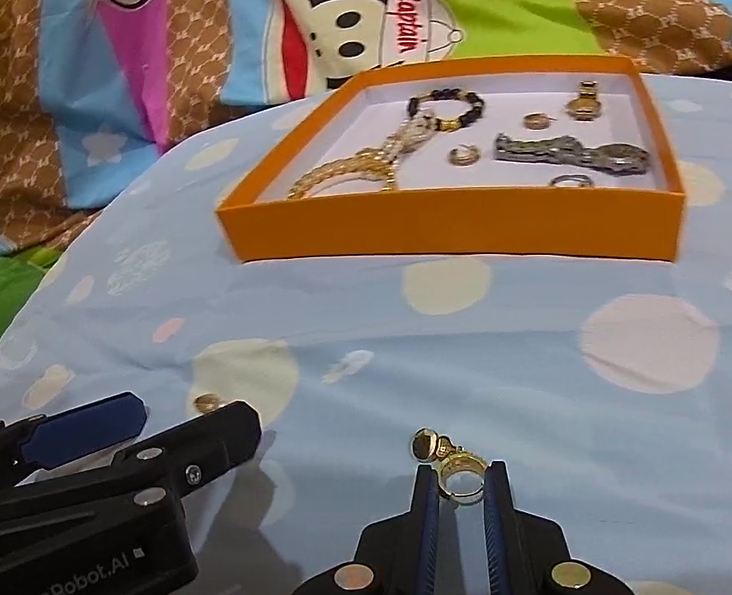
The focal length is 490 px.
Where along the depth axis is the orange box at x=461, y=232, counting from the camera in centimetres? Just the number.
20
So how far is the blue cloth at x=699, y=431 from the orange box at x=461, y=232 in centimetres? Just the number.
12
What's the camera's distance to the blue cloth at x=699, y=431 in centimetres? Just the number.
11
